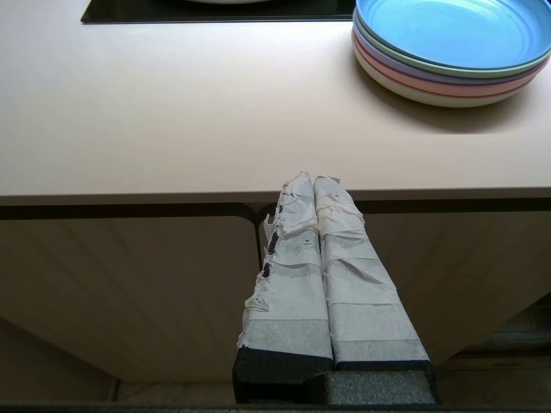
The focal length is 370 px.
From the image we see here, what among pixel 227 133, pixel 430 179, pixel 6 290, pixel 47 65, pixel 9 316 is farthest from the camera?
pixel 9 316

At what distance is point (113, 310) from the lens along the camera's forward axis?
0.552 m

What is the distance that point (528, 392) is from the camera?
1037 millimetres

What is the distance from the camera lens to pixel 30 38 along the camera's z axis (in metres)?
0.460

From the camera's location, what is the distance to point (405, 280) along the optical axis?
1.553 ft

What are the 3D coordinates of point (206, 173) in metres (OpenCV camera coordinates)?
(-0.062, -0.029, 0.334)

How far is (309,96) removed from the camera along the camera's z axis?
39.2 cm

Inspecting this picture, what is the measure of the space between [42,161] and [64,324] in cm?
37.5

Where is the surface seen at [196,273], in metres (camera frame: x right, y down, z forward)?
(-0.095, 0.081, 0.447)

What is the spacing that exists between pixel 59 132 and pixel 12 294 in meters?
0.272

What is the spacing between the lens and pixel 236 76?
1.357 ft

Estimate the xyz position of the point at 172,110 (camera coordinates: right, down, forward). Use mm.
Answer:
(-105, -97, 382)

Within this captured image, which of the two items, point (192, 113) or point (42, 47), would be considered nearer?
point (192, 113)

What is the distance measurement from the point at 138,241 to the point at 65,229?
68 millimetres

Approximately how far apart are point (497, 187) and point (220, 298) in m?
0.363

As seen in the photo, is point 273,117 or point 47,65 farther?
point 47,65

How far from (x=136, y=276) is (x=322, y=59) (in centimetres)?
33.8

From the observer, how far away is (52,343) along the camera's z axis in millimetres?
766

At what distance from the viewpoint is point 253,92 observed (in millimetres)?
397

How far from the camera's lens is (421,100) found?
360 mm

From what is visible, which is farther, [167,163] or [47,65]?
[47,65]

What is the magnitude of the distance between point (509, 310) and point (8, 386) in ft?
2.808

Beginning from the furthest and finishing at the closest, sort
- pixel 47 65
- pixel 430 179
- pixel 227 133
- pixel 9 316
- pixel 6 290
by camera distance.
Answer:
pixel 9 316 → pixel 6 290 → pixel 47 65 → pixel 227 133 → pixel 430 179
